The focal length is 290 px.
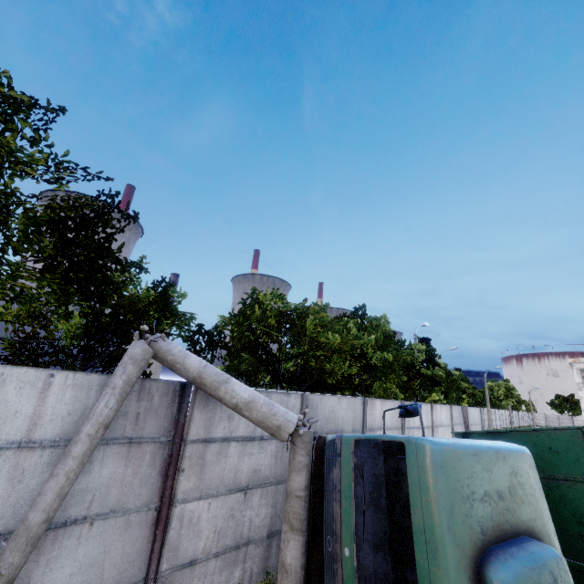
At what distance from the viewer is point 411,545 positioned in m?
4.59

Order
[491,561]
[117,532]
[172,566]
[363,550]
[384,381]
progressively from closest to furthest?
[491,561]
[363,550]
[117,532]
[172,566]
[384,381]

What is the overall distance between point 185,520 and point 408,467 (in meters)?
3.72

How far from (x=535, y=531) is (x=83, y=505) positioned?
18.9 ft

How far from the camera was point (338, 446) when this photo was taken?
4.75m

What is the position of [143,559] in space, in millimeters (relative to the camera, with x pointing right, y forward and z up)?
(-2228, 4387, -4023)

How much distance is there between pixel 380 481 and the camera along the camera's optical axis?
4391 millimetres

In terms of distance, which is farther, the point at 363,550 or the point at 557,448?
the point at 557,448

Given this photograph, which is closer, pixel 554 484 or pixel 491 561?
pixel 491 561

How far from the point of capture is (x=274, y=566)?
19.5 ft

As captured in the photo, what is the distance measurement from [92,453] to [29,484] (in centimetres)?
71

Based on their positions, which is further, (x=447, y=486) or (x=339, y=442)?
(x=339, y=442)

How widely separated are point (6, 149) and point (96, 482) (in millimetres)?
5178

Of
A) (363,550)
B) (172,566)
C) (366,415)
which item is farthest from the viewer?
(366,415)

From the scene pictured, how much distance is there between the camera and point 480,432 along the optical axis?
5.43m

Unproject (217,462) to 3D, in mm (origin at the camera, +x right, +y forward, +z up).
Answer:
(-1349, 5297, -3087)

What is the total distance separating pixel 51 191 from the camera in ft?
229

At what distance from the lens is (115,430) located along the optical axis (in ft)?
14.4

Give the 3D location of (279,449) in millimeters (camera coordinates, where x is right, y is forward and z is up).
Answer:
(-267, 6340, -3418)

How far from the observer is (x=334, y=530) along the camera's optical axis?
4281 mm

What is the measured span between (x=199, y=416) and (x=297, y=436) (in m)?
1.76

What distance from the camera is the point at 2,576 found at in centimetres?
309

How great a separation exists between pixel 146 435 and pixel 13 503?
1.57 meters
